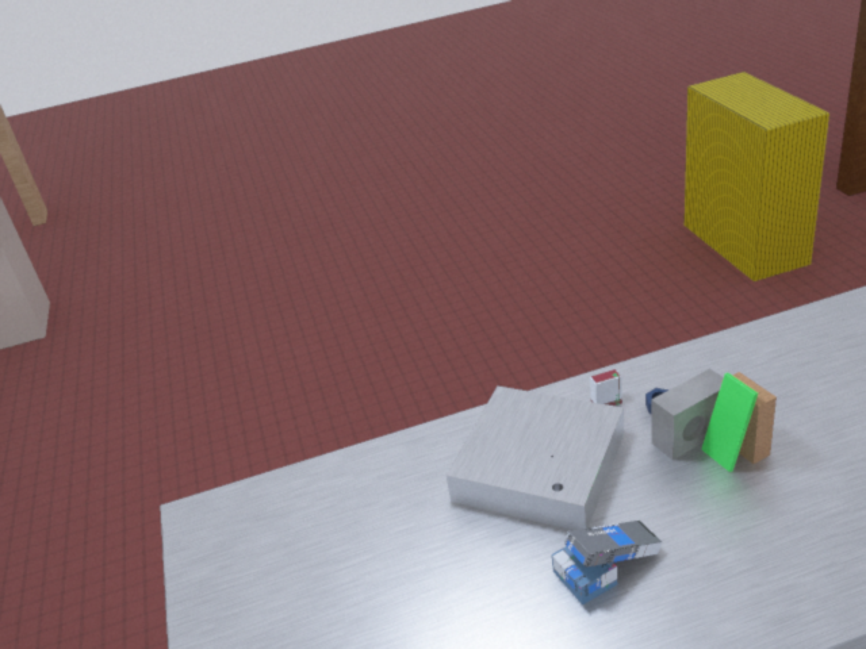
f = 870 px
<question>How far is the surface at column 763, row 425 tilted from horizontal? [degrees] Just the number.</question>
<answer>90</answer>
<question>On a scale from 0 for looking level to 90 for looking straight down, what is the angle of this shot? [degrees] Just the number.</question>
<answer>34</answer>
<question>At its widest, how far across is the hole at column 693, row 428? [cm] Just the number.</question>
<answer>4.1</answer>
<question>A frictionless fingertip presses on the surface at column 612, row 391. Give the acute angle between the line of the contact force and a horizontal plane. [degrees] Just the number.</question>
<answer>0</answer>
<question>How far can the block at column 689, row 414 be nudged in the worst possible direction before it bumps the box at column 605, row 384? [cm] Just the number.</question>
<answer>9.1</answer>
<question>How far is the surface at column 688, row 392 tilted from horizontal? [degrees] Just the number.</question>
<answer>0</answer>
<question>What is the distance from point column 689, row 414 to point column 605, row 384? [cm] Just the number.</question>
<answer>14.4</answer>
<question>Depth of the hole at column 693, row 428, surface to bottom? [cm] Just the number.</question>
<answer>0.9</answer>
